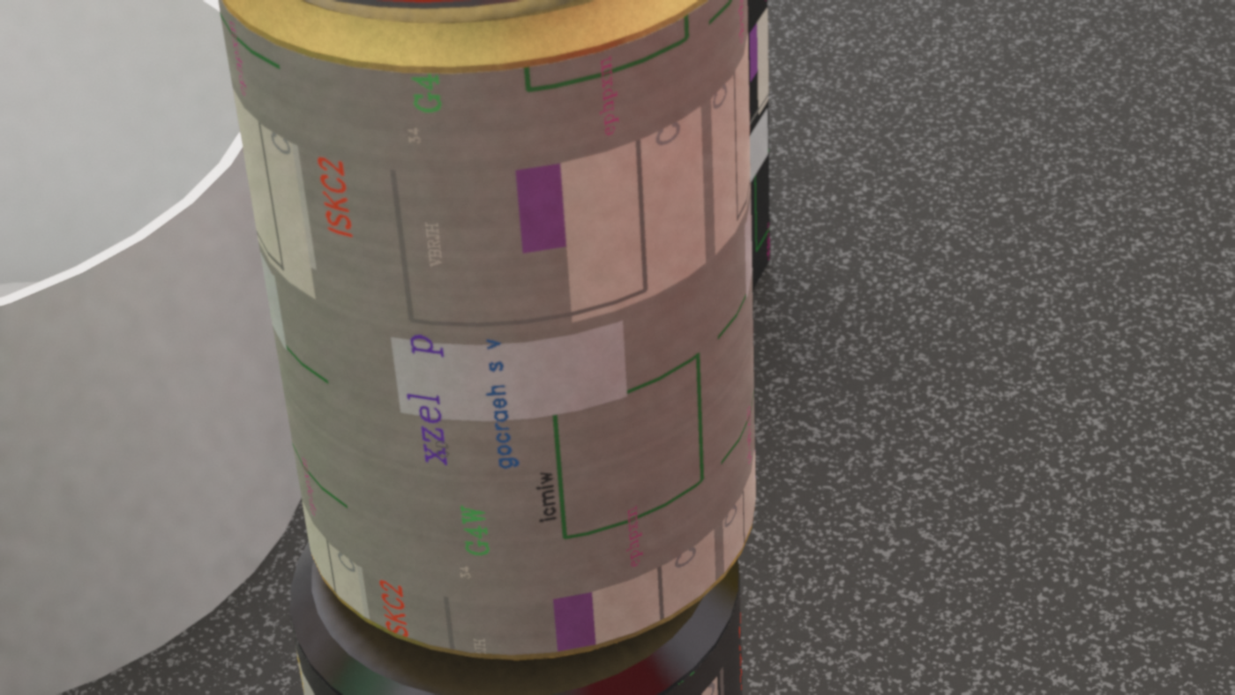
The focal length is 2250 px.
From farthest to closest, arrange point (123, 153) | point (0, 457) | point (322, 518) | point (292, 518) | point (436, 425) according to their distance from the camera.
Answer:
point (123, 153)
point (292, 518)
point (0, 457)
point (322, 518)
point (436, 425)

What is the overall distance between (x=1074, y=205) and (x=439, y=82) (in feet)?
1.52

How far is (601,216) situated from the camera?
0.30 meters

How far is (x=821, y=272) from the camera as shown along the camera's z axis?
69.1 cm

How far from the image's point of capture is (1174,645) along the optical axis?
0.55 meters

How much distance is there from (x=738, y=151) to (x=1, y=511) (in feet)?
0.86

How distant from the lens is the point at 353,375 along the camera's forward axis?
0.32 metres

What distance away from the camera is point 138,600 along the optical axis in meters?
0.56

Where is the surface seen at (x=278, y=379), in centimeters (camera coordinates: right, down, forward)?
(-8.8, 0.8, 58.5)

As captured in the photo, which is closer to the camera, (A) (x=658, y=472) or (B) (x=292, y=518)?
(A) (x=658, y=472)

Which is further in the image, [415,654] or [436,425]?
[415,654]

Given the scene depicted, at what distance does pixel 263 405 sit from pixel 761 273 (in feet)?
0.59

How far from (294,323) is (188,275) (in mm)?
211

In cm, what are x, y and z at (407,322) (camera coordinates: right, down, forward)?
(-2.9, -0.3, 30.8)

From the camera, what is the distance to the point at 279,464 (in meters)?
0.59

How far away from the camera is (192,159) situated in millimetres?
650

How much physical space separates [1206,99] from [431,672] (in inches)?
19.54

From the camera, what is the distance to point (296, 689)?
0.55m

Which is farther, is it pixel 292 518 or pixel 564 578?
pixel 292 518

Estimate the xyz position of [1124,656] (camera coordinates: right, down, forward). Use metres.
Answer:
(0.124, 0.075, 0.548)

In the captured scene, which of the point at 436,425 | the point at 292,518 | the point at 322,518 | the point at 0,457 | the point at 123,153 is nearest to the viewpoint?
the point at 436,425

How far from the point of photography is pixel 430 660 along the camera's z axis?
1.145 ft

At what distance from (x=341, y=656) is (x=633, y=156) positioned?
102 mm
